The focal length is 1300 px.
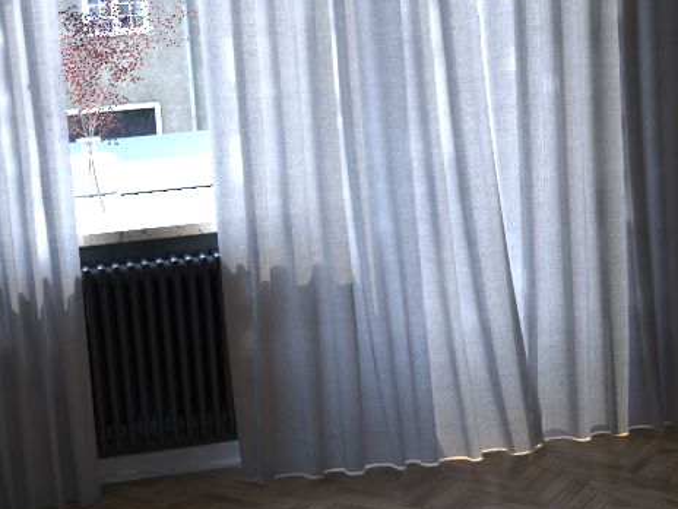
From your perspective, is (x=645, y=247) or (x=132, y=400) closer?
(x=132, y=400)

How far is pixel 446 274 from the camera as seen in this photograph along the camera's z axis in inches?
163

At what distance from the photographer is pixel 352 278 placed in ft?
13.6

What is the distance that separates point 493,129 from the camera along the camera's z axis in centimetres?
418

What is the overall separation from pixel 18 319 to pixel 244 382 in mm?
748

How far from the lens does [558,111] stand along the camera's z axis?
13.8ft

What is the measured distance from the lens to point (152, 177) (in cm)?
433

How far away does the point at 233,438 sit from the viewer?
14.2 feet

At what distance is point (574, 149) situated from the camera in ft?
13.8

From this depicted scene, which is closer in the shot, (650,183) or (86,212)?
(86,212)

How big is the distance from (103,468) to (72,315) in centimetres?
60

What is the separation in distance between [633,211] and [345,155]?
3.20 feet

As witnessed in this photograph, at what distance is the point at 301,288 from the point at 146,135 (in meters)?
0.76

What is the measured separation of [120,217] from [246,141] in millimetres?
507

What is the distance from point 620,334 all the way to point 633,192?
470mm

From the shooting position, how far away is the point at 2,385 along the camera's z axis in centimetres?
392

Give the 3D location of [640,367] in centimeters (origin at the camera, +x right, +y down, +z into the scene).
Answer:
(100, 38, 446)

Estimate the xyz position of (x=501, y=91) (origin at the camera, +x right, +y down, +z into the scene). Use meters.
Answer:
(0.51, -0.52, 4.15)

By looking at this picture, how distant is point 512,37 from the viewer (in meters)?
4.14

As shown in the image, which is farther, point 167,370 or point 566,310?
point 566,310

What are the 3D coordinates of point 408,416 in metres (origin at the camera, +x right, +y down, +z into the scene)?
(0.22, 0.52, 4.26)
